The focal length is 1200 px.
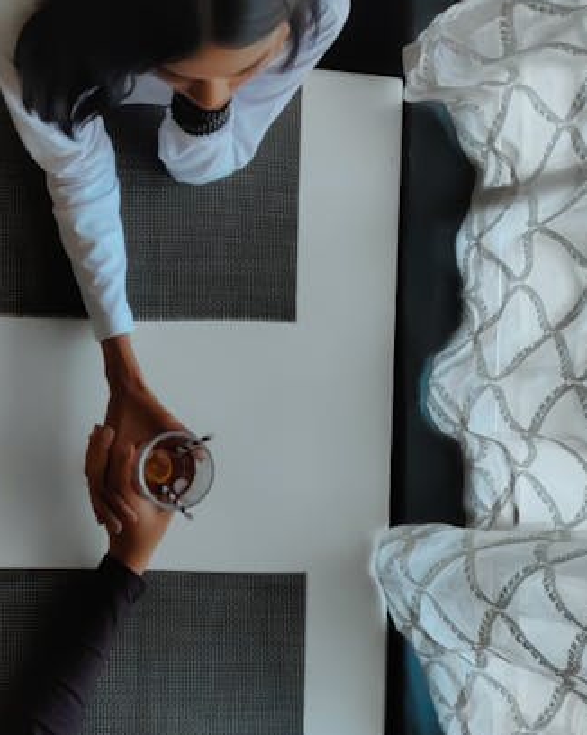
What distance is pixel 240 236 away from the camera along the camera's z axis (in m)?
1.34

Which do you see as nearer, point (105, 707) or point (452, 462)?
point (105, 707)

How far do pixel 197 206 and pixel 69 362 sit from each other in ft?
0.75

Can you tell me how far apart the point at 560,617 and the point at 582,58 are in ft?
1.75

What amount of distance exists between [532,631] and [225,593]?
33cm

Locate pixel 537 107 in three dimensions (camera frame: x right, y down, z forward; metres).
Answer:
(0.24, -0.26, 1.26)

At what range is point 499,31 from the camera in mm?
1277

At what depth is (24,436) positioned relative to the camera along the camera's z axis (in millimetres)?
1228

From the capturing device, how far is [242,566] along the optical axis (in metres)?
1.34

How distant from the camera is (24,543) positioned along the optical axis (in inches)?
48.4

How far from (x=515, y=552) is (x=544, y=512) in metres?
0.08

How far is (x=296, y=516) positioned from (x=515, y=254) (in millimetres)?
372

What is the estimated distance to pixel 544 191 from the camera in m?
1.31

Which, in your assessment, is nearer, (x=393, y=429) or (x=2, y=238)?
(x=2, y=238)

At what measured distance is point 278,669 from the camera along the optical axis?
1352mm

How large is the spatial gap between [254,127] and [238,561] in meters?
0.47

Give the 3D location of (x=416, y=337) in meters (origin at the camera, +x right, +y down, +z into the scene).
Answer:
(0.15, -0.04, 1.49)

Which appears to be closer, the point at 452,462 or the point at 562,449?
the point at 562,449

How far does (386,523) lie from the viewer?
140 cm

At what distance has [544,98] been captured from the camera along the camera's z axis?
50.7 inches

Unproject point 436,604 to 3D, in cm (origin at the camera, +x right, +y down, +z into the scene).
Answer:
(15, 26, 131)
